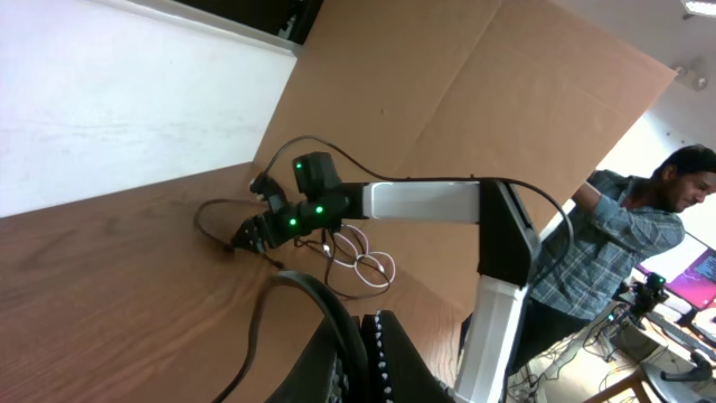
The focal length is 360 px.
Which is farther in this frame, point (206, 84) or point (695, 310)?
point (695, 310)

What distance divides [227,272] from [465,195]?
0.49m

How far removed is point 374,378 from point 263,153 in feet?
3.74

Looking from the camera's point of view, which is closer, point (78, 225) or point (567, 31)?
point (78, 225)

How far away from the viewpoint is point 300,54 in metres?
1.04

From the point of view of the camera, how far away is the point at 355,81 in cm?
100.5

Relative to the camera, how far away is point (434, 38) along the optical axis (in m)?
0.91

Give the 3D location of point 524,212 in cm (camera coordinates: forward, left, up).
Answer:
(46.2, -20.8, -1.2)

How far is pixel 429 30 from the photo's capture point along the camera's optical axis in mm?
913

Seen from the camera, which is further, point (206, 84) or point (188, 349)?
point (206, 84)

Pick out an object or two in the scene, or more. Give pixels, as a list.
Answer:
- white looped cord [368,266]
- cable [255,329]

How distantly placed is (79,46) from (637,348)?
4.07m

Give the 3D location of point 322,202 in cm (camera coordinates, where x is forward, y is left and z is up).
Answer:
(58.2, 6.1, 0.1)

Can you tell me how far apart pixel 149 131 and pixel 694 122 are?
401.9cm

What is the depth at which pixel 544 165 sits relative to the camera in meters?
0.91

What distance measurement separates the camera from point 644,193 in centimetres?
132.3

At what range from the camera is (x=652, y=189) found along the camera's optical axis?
1.31 meters

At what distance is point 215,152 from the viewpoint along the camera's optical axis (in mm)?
976
